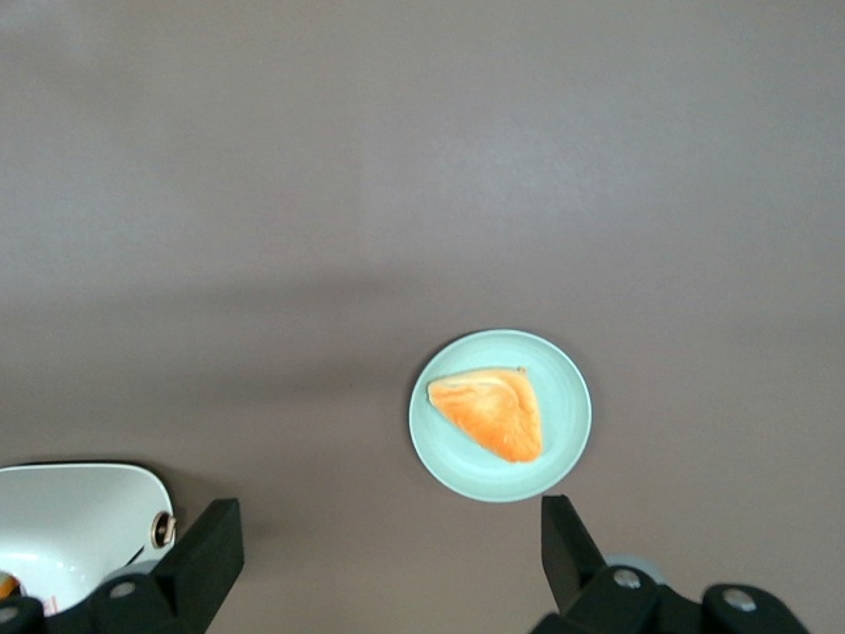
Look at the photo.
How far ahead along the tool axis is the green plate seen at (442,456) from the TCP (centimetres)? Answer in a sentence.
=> Counting only the direction the gripper points, the green plate seen at (442,456) is ahead of the jaw tips by 40.3cm.
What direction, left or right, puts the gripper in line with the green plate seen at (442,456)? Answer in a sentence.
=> To bring the tool in line with the green plate seen at (442,456), nudge it right.
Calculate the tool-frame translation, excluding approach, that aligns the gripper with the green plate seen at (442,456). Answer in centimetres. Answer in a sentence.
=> In the tool frame, pointing the fingers straight at the green plate seen at (442,456) calls for a shift of 2.4cm to the right and 15.5cm down.
